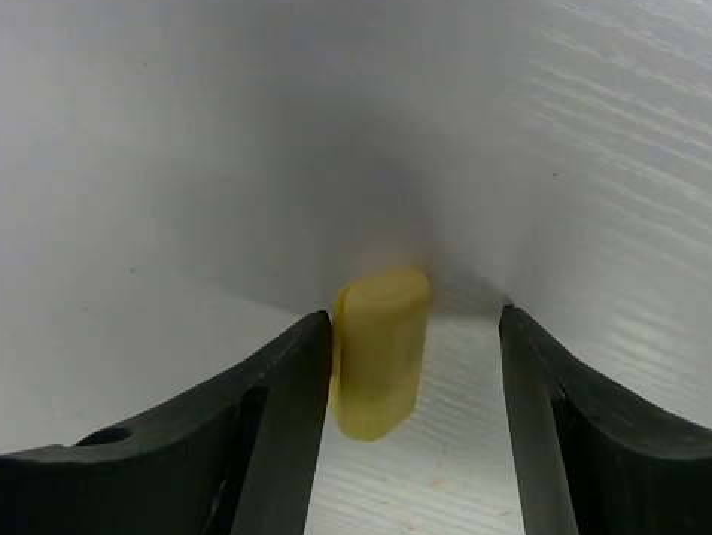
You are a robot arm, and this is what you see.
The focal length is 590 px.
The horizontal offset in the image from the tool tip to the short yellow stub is 0.7 centimetres left.
